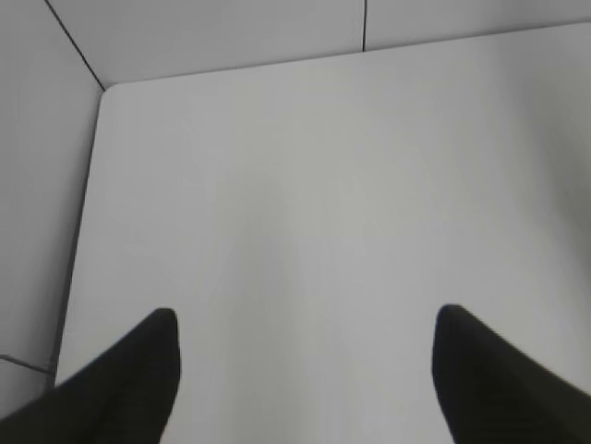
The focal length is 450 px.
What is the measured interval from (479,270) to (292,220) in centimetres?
22.2

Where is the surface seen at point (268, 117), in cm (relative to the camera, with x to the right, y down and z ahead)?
(-3.9, -12.9, 65.2)

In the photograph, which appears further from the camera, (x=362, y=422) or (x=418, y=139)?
(x=418, y=139)

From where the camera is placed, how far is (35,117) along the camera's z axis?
1.805 feet

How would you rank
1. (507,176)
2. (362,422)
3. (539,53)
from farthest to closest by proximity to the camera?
1. (539,53)
2. (507,176)
3. (362,422)

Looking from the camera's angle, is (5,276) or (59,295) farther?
(59,295)

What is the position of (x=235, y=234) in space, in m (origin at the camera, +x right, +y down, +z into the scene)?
(-0.074, 0.034, 0.562)

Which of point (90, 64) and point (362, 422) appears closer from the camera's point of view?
point (362, 422)

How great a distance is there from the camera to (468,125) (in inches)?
23.86

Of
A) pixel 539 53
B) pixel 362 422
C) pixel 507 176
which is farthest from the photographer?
pixel 539 53

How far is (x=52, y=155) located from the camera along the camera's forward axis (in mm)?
576

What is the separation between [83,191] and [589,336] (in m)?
0.64

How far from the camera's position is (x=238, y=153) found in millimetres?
625

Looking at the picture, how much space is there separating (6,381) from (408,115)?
1.868 ft

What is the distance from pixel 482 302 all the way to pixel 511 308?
0.03 m

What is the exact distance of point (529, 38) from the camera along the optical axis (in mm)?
671

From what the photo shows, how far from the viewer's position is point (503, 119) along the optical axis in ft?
1.98

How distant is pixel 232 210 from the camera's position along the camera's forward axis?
0.58 meters

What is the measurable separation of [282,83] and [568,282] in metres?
0.45

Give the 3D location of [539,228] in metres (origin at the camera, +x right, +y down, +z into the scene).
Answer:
(0.278, 0.024, 0.522)

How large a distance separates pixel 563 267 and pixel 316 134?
0.34 m

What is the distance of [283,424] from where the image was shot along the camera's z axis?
0.45m

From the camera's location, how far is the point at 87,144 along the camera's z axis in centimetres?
65.7
